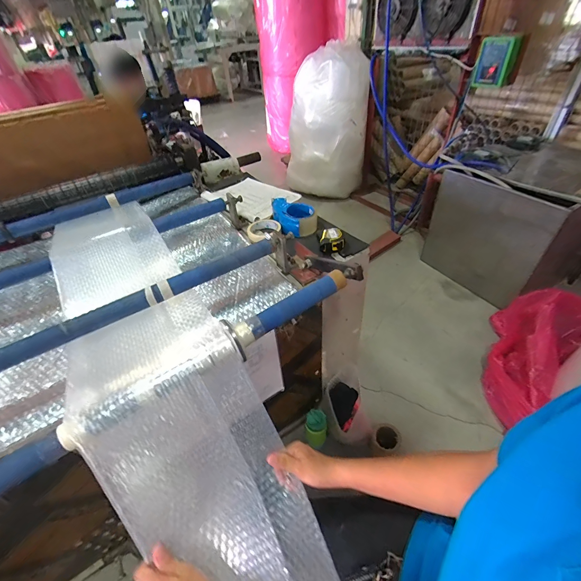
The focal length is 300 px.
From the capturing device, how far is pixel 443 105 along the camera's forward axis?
82.59 inches

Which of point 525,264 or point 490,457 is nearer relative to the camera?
point 490,457

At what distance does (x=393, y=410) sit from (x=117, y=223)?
1.183m

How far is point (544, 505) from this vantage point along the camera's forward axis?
217 millimetres

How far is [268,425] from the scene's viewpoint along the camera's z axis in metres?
0.474

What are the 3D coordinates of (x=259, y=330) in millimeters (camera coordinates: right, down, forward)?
(-51, 66, 480)

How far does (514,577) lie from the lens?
222 mm

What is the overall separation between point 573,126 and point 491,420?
5.464 ft

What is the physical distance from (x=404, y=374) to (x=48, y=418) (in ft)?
4.094

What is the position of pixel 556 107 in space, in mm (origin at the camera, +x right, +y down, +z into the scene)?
(1492, -1029, 1659)

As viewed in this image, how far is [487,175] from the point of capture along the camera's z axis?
135.0 cm

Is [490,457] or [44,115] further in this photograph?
[44,115]

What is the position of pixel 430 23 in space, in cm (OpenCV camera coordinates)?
(67.9, -129.5, 143.4)

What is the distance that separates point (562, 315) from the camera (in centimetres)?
130.2

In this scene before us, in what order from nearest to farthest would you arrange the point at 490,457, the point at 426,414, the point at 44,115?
the point at 490,457
the point at 44,115
the point at 426,414

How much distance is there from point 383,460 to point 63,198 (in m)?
1.121

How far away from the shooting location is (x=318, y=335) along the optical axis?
0.819 metres

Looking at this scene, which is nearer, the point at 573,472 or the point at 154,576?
the point at 573,472

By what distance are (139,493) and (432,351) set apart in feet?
4.427

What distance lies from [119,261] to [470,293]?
5.713ft

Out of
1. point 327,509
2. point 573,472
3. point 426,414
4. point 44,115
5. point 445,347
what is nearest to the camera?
point 573,472

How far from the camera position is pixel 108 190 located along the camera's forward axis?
0.984 metres

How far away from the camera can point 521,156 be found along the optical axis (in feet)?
5.010
